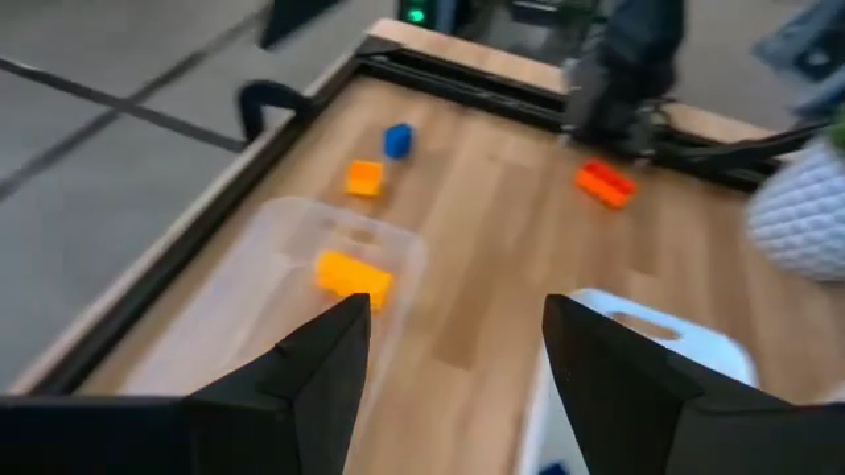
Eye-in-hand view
The gripper's remaining advance to be level with the blue block at (x=400, y=132) is 428 mm.
Taken left-right from the claw, the blue block at (x=400, y=132) is located 42 mm left.
In the eye-in-hand camera, the up/down gap between the gripper's aim and the blue block at (x=400, y=132) is 3 mm up.
